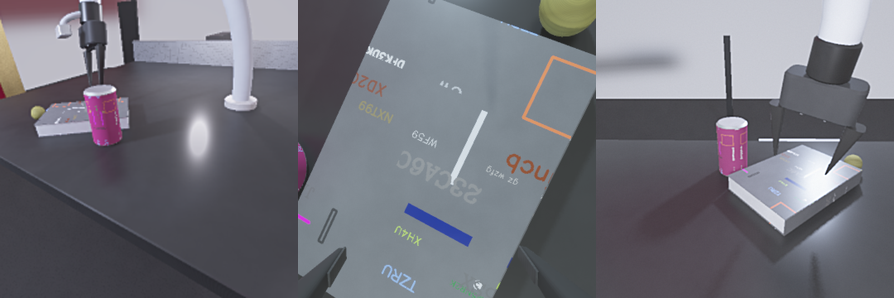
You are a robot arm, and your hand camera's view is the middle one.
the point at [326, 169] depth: 18.9 cm.
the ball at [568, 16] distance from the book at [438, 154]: 12.7 cm.
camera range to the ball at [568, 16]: 17.4 cm.
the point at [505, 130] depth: 17.6 cm.
